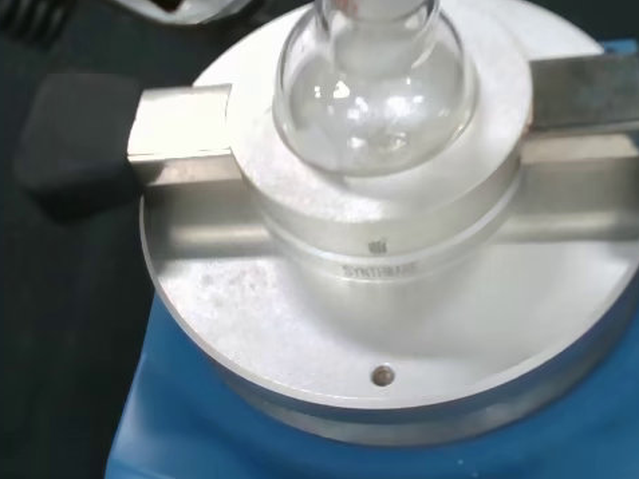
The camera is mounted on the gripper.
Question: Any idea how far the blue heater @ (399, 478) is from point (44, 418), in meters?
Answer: The real-world distance between the blue heater @ (399, 478) and point (44, 418) is approximately 0.14 m.

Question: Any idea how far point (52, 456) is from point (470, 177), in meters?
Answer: The real-world distance between point (52, 456) and point (470, 177) is approximately 0.19 m.

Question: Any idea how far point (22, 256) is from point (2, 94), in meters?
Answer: The real-world distance between point (22, 256) and point (2, 94) is approximately 0.10 m.

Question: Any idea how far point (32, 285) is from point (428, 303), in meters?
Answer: The real-world distance between point (32, 285) and point (428, 303) is approximately 0.19 m.

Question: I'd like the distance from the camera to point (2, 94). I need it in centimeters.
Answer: Seen from the camera, point (2, 94) lies at a depth of 40 cm.

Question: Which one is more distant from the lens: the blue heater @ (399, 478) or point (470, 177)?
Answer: Ranking the blue heater @ (399, 478) and point (470, 177) by depth, the farther comes out as the blue heater @ (399, 478).

